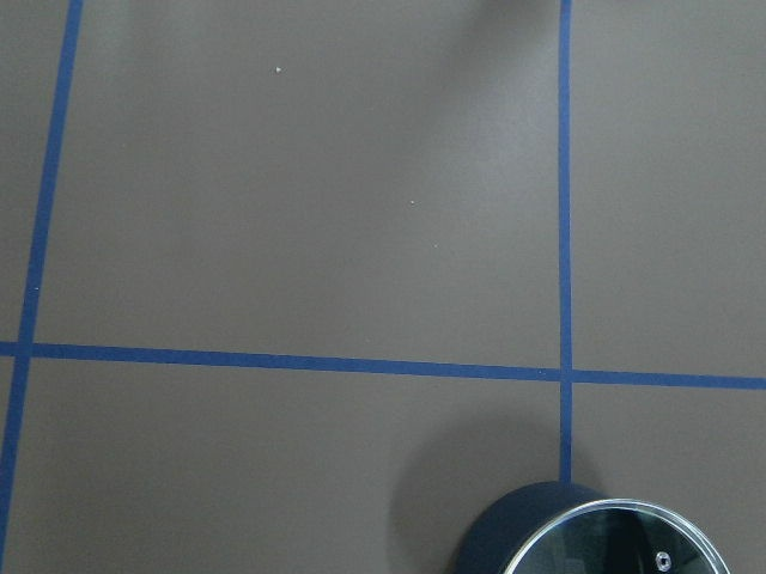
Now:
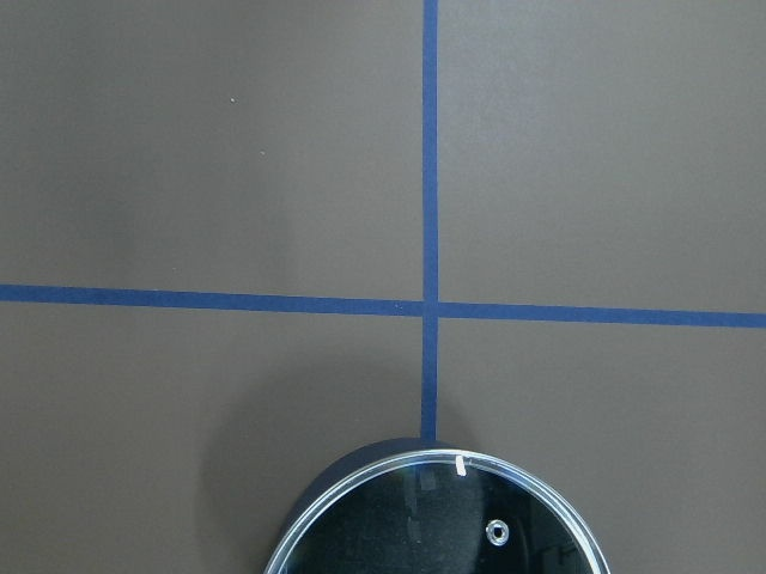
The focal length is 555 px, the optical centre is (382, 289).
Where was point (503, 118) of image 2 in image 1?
[619, 219]
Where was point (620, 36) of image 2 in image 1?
[708, 152]
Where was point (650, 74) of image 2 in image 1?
[731, 184]
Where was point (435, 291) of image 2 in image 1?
[569, 360]
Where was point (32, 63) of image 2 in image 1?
[253, 169]
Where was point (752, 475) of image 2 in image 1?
out of view
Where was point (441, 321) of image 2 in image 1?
[574, 385]
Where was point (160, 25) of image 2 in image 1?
[353, 139]
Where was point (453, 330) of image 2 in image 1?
[584, 392]
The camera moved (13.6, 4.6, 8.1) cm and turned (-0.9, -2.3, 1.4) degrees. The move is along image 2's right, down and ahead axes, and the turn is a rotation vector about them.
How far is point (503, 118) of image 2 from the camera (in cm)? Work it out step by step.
Same point in image 1: (619, 219)
Lens distortion: small
Without the rotation = (619, 219) rotated by (0.9, 2.3, -1.4) degrees = (644, 203)
Parallax in x = 644 − 503 = 141 px
Pixels from centre = 644 − 382 = 262 px
Depth = (focal length × move right − pixels from centre × move ahead) / parallax = (555 × 13.6 − 262 × 8.1) / 141 = (7548 − 2122.2) / 141 = 5425.8 / 141 = 38.5 cm
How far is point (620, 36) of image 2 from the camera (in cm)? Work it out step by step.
Same point in image 1: (708, 152)
Lens distortion: small
Without the rotation = (708, 152) rotated by (0.9, 2.3, -1.4) degrees = (736, 131)
Parallax in x = 736 − 620 = 116 px
Pixels from centre = 736 − 382 = 354 px
Depth = (focal length × move right − pixels from centre × move ahead) / parallax = (555 × 13.6 − 354 × 8.1) / 116 = (7548 − 2867.4) / 116 = 4680.6 / 116 = 40.4 cm
